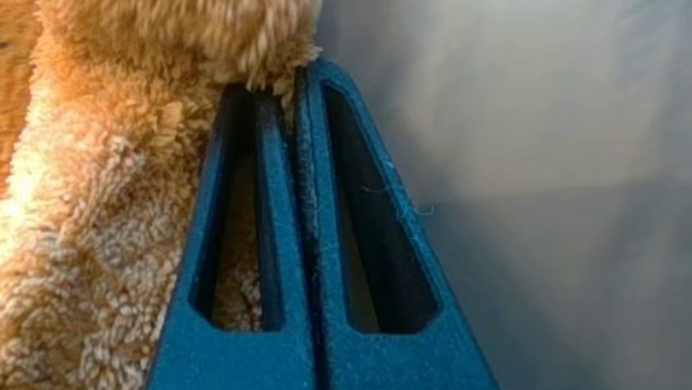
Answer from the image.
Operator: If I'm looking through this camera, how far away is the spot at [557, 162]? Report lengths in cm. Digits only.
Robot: 11.9
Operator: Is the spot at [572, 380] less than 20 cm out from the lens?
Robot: Yes
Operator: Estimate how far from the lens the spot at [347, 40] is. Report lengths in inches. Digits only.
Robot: 5.1
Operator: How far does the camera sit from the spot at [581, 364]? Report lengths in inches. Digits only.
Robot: 4.8
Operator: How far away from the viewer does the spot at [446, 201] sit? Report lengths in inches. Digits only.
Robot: 5.0
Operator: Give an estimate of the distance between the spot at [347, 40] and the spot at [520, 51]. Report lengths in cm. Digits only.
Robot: 2.8
